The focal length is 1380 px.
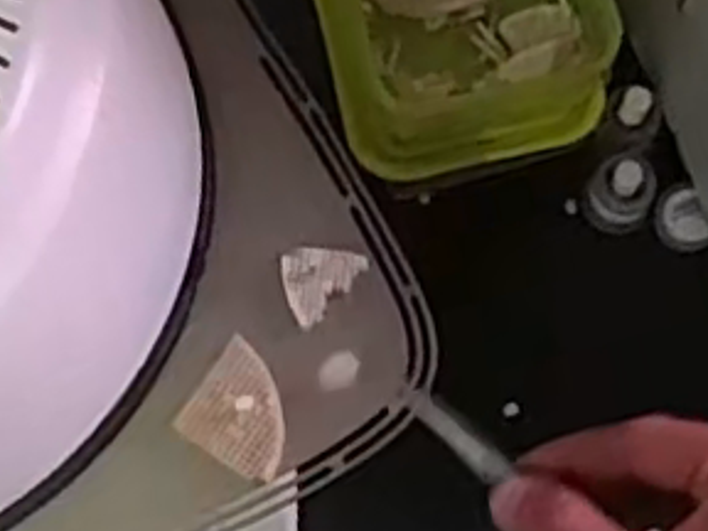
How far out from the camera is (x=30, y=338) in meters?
0.444

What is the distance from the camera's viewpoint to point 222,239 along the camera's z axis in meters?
0.491

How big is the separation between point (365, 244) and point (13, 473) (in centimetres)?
14.1

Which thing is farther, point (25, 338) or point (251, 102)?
point (251, 102)

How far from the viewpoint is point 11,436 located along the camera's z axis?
1.453 feet

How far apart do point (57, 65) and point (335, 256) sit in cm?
14.8

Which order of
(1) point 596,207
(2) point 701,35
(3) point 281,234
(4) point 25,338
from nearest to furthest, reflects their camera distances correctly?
(4) point 25,338 → (3) point 281,234 → (2) point 701,35 → (1) point 596,207

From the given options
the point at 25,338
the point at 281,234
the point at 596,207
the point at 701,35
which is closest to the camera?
the point at 25,338

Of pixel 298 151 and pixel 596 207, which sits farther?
pixel 596 207

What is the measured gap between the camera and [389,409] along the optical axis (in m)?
0.474

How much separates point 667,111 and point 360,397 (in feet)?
0.751

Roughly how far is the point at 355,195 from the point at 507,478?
119 mm

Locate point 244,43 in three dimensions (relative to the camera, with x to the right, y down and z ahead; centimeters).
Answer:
(-4.1, -8.3, 50.9)

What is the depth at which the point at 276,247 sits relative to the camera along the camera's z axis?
49.0 cm

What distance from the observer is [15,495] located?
1.458ft

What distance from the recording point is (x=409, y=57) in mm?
556

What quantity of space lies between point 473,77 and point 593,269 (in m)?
0.125

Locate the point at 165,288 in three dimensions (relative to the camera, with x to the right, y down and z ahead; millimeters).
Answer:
(-63, 8, 463)

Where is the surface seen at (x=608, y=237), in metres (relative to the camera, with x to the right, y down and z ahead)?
(0.117, -0.013, 0.627)

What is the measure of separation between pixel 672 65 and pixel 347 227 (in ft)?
0.633

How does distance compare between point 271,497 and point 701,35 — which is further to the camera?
point 701,35

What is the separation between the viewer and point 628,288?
2.029 feet

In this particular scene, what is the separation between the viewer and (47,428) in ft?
1.465
